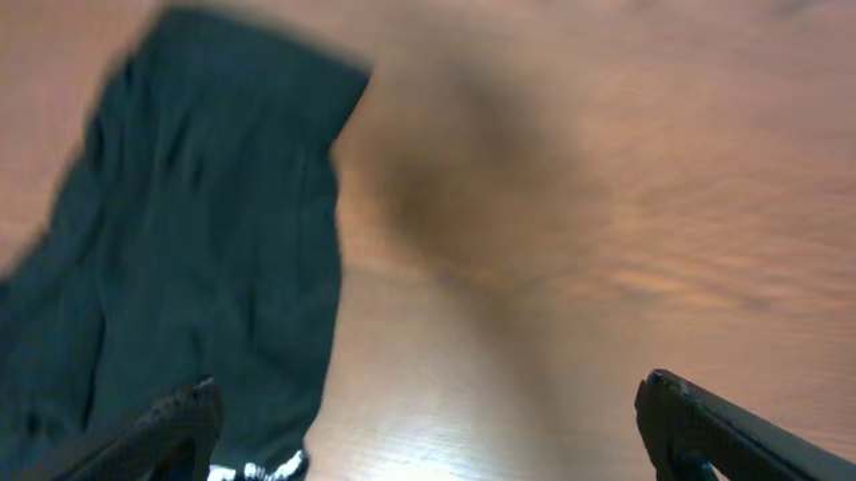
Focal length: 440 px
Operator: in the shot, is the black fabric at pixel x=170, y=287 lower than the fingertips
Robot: No.
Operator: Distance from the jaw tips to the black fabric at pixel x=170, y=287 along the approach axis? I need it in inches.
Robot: 8.3 inches or so.
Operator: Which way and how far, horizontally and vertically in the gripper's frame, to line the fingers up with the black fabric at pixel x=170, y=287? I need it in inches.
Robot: Go 7.9 inches to the left and 4.2 inches down.
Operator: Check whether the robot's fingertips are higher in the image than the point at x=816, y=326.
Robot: No.
